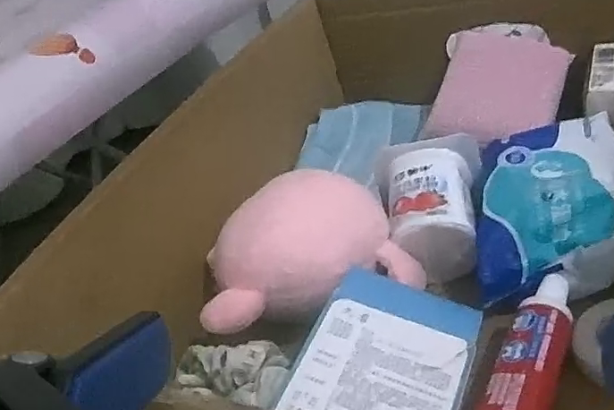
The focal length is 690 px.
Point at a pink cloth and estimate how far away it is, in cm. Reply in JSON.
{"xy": [496, 88], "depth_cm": 43.0}
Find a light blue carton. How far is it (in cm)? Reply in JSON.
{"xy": [382, 366], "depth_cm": 27.1}
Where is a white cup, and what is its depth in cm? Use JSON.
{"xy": [430, 205], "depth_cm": 33.9}
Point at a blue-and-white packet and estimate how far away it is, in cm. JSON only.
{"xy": [559, 215], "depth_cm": 32.1}
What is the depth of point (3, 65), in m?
0.74
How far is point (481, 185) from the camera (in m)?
0.36
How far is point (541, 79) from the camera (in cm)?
43.2
